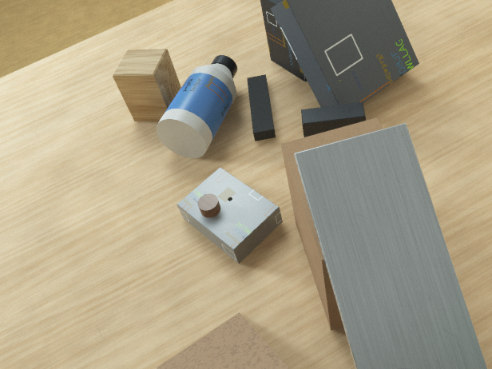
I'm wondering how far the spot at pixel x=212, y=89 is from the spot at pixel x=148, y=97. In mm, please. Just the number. 79
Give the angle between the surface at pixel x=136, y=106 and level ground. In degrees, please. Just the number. 90
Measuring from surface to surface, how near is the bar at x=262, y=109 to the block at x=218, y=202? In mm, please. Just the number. 59
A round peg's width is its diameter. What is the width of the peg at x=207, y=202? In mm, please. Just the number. 18
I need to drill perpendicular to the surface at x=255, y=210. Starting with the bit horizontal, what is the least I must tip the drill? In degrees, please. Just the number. 90
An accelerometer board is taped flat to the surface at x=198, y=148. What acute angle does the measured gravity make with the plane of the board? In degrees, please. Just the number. 0
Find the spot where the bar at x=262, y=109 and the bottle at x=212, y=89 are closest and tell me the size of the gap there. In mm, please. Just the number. 13
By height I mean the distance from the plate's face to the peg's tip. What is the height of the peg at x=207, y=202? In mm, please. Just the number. 11
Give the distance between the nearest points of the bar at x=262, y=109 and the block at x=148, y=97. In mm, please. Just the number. 78
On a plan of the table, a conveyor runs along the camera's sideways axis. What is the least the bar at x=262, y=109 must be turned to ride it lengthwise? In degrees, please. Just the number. 86
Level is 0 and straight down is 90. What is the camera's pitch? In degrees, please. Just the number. 49
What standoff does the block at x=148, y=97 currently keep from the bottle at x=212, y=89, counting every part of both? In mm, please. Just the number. 14
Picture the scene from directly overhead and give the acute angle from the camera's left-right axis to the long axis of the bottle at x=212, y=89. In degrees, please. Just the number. 69
